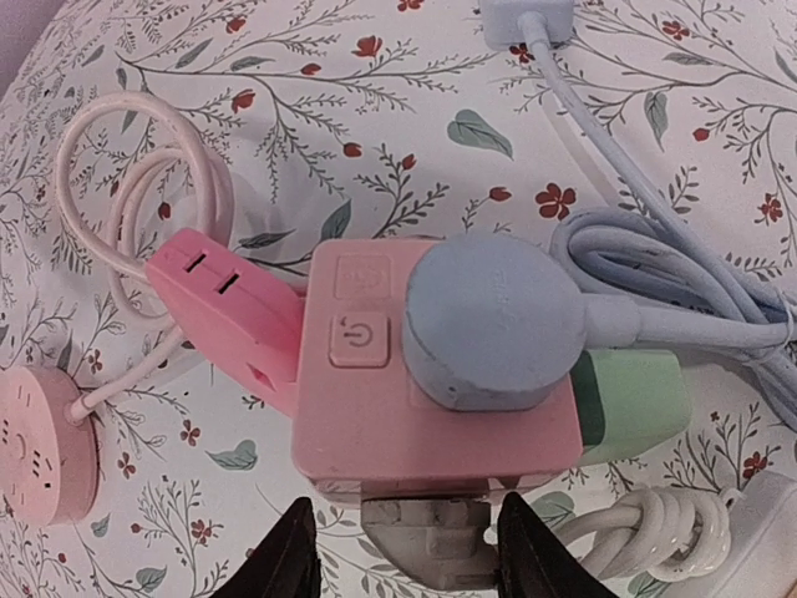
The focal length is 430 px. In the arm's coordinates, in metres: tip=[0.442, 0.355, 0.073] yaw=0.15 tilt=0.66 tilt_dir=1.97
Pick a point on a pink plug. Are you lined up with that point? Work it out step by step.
Pink plug: pixel (239, 314)
Going straight down, the gripper lands at: (405, 516)
Gap right in the picture ≈ -0.038 m
Gap up in the picture ≈ 0.049 m
Picture right, in the arm's axes = (cos(yaw), sin(yaw)) = (cos(0.15), sin(0.15)) = (0.989, 0.149)
Picture up, in the arm's axes = (-sin(yaw), cos(yaw)) = (-0.149, 0.989)
Move = gap right × picture right + gap up × picture up = -0.038 × (0.989, 0.149) + 0.049 × (-0.149, 0.989) = (-0.045, 0.043) m
Goal = tip + move = (0.442, 0.355) + (-0.045, 0.043) = (0.397, 0.398) m
Distance to move = √((-0.045)² + 0.043²) = 0.062 m
Lined up (within 0.02 m)? 0.062 ≥ 0.02, so no
